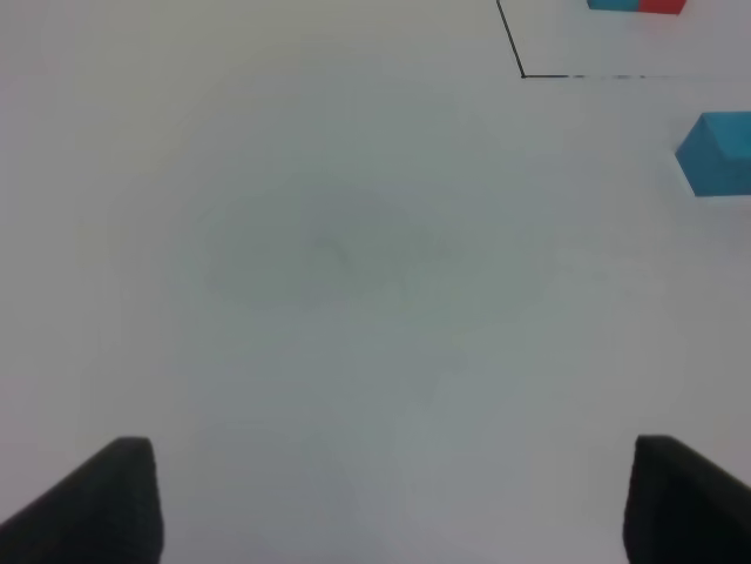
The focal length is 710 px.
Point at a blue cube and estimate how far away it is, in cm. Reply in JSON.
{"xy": [712, 155], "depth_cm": 45.1}
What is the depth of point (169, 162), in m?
0.445
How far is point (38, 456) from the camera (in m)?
0.328
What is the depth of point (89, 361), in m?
0.359
